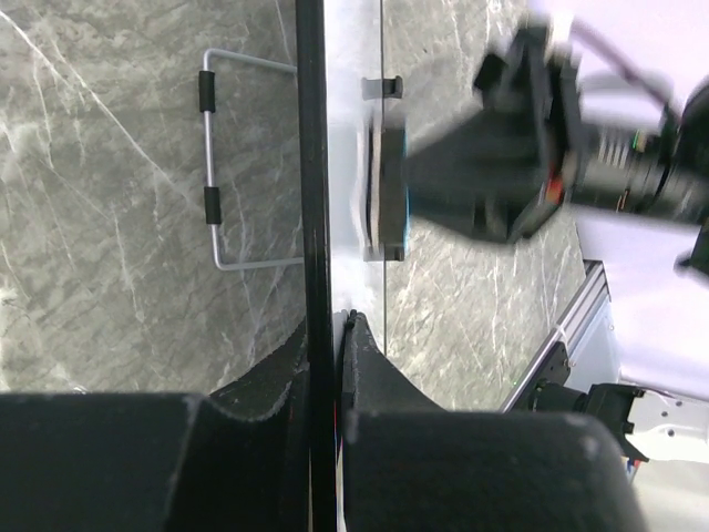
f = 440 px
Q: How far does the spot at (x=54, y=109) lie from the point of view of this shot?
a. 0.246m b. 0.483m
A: a
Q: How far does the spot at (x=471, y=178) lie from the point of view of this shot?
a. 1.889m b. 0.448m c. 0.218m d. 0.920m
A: c
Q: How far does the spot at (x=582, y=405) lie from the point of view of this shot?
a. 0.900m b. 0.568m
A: b
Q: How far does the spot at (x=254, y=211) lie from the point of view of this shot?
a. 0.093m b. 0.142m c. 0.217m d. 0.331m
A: d
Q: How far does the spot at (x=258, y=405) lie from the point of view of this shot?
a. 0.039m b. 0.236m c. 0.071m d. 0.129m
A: c
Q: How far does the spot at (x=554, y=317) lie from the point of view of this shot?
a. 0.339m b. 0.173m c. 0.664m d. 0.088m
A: c
